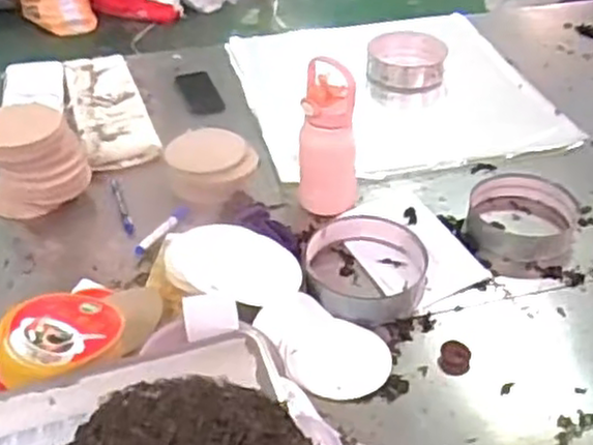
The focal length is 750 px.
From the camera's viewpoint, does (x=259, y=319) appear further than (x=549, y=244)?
No

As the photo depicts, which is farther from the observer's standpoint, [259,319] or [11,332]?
[259,319]

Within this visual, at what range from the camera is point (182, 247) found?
45.05 inches

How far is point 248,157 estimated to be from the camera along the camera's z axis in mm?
1300

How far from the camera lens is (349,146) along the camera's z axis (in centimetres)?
123.4

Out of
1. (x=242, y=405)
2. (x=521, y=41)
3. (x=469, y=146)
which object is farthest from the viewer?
(x=521, y=41)

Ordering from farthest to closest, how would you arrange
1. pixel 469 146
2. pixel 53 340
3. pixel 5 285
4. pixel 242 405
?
pixel 469 146, pixel 5 285, pixel 53 340, pixel 242 405

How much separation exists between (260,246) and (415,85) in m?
0.652

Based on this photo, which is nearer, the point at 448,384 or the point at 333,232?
the point at 448,384

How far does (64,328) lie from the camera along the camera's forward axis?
2.920 ft

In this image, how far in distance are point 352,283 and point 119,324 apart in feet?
1.260

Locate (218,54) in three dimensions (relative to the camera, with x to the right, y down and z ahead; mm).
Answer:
(-178, -386, 1732)

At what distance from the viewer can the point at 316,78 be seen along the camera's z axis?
1176 mm

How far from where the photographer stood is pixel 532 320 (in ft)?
3.620

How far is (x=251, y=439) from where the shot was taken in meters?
0.584

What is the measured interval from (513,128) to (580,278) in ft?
1.544

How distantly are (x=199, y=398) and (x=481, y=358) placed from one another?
55.3 cm

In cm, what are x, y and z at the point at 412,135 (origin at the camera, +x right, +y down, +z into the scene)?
(25.1, -18.9, 163.2)

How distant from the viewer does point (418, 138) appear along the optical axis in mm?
1622

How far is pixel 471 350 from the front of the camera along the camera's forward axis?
1058 mm

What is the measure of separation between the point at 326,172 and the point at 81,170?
1.354 ft

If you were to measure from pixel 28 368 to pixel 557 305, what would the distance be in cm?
74.7

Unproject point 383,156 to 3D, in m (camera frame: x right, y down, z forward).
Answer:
(0.192, -0.145, 1.663)
